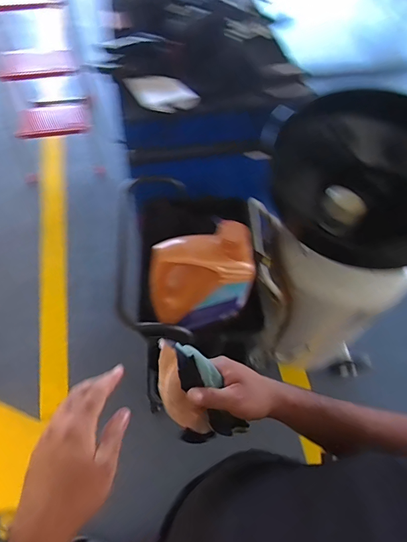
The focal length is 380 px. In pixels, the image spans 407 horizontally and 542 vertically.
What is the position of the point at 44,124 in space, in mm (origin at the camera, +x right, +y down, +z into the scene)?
(-854, -783, 2040)

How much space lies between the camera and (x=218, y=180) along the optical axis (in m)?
1.205

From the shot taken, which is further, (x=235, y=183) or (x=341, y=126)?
(x=235, y=183)

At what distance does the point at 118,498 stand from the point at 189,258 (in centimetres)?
116.0

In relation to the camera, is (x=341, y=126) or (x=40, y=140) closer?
(x=341, y=126)

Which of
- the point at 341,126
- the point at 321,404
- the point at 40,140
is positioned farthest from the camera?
the point at 40,140

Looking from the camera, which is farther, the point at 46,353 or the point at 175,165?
the point at 46,353

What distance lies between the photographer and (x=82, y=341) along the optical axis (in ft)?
5.303

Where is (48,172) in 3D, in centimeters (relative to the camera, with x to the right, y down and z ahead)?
(-85.5, -54.1, 209.5)

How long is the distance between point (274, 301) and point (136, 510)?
976mm

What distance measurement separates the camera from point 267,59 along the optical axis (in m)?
1.021

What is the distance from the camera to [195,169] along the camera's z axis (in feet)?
3.990

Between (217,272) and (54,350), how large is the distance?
44.24 inches

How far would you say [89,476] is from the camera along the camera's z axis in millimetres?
356

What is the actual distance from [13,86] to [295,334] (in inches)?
82.79

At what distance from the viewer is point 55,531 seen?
32.9cm

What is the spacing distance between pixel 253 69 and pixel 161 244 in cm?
63.1

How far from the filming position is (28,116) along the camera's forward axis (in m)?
2.018

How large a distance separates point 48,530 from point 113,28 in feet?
3.885

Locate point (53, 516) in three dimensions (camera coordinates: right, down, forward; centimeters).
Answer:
(-13.1, 21.5, 33.3)

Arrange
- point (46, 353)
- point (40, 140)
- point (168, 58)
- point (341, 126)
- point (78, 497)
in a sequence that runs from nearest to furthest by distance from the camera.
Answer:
point (78, 497) → point (341, 126) → point (168, 58) → point (46, 353) → point (40, 140)

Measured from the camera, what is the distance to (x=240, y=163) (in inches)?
44.15

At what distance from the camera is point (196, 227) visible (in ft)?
3.290
